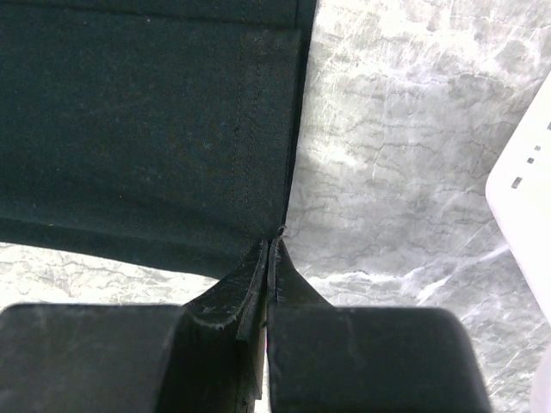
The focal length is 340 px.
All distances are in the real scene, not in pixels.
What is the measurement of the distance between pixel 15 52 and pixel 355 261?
0.590ft

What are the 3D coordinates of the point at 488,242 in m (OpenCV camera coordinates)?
(0.107, 0.020, 0.175)

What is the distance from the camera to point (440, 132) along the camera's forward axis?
15.3 centimetres

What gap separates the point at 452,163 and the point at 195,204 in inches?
4.87

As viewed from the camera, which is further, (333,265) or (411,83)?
(333,265)

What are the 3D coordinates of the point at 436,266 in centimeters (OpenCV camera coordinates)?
(8.2, 3.3, 18.0)

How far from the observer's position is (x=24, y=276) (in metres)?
0.18

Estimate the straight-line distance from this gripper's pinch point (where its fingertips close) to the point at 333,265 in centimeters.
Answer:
4.7

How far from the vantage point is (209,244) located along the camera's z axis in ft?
0.56

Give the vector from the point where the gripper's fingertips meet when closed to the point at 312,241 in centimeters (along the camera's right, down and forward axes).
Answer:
(2.1, 0.0, 2.5)

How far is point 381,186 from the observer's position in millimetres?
163

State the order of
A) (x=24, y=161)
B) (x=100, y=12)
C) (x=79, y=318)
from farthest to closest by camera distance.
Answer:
1. (x=24, y=161)
2. (x=100, y=12)
3. (x=79, y=318)

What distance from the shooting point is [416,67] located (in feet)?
0.47

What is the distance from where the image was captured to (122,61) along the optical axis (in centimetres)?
13.9

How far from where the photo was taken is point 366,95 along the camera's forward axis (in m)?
0.15

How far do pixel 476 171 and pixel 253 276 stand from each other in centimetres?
12.3

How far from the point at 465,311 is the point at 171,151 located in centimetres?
18.1

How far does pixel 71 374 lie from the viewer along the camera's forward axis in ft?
0.10

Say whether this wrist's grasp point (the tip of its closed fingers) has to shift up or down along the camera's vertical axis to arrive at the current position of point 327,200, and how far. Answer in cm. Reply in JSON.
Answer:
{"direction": "up", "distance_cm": 2.0}

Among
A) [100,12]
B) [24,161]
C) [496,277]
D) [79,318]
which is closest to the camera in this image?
[79,318]

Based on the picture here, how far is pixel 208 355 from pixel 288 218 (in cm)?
12.5

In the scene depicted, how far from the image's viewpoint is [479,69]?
142 mm

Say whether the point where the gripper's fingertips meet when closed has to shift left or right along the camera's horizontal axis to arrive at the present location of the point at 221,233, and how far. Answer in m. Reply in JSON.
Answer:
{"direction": "left", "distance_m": 0.025}

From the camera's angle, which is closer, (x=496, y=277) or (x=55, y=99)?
(x=55, y=99)

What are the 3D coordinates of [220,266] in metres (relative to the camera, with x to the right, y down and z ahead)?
(-0.032, 0.032, 0.177)

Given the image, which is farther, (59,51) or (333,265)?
(333,265)

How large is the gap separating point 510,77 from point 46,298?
258 mm
